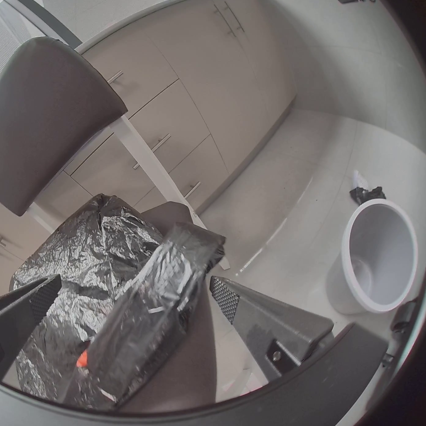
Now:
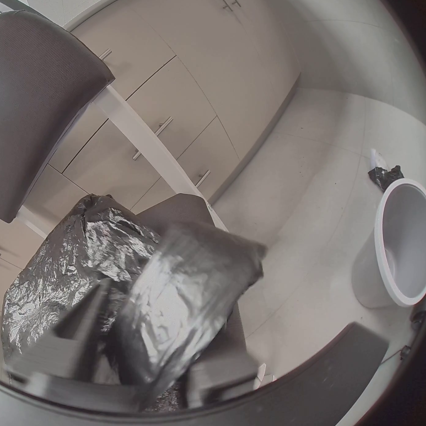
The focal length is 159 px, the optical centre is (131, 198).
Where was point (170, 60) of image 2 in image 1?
[172, 83]
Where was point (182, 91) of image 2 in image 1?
[180, 111]
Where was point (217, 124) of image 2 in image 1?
[210, 141]
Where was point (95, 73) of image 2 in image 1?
[113, 107]
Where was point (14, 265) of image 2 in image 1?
[16, 256]
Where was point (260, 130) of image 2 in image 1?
[250, 148]
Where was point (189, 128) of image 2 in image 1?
[184, 144]
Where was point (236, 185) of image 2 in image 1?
[225, 196]
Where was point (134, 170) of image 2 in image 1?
[133, 177]
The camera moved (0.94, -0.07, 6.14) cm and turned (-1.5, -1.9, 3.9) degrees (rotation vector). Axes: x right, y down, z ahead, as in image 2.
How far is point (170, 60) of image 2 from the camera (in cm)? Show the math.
Match in image 1: (172, 83)
Lens distortion: too large to triangulate
Depth ≈ 33.6 cm
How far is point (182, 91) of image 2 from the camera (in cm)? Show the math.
Match in image 1: (180, 111)
Lens distortion: too large to triangulate
Depth ≈ 38.1 cm
